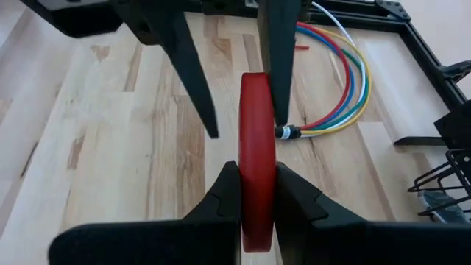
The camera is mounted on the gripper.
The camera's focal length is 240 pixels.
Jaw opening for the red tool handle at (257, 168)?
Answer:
1.3cm
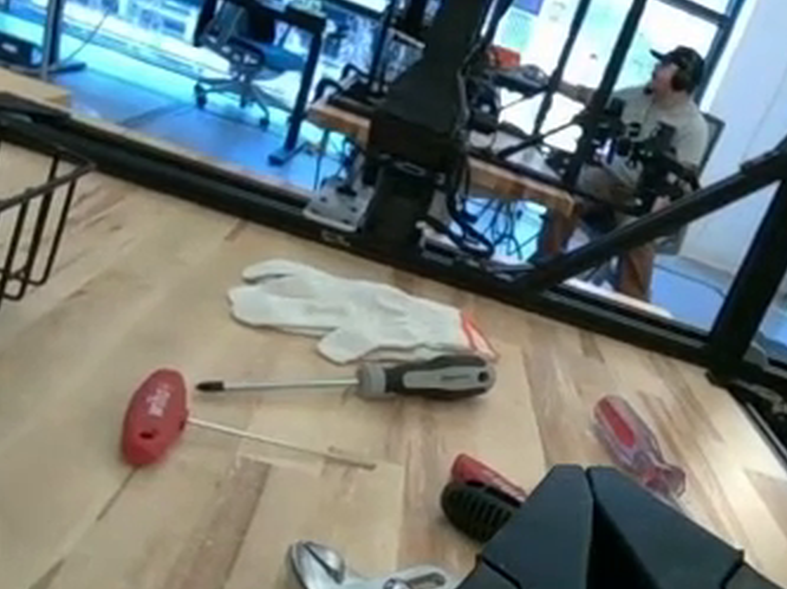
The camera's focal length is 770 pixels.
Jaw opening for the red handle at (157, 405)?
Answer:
2.4cm
